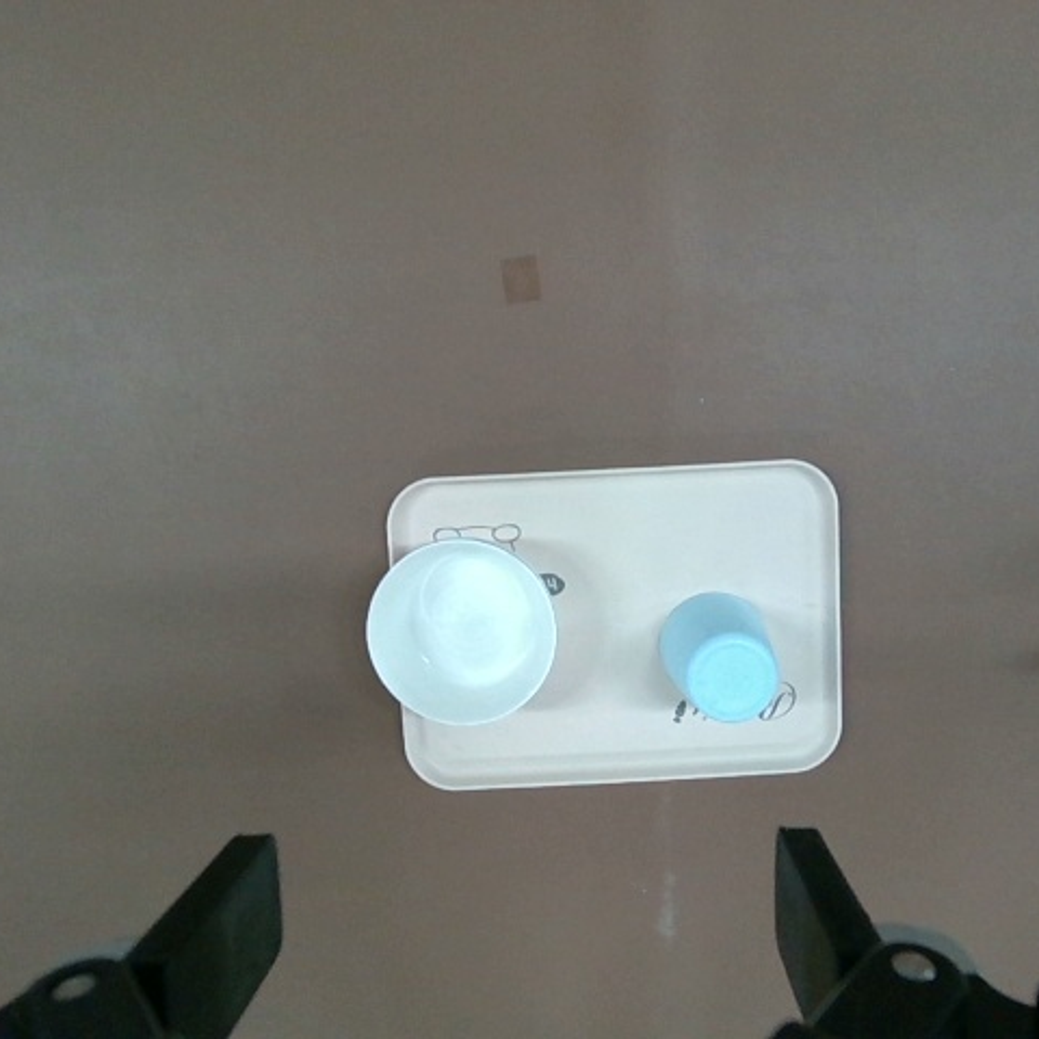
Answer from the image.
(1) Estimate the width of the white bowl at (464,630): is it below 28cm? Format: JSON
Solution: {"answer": true}
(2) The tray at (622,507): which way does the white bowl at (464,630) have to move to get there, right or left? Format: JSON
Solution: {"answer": "right"}
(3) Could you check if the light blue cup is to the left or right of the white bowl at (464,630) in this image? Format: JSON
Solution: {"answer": "right"}
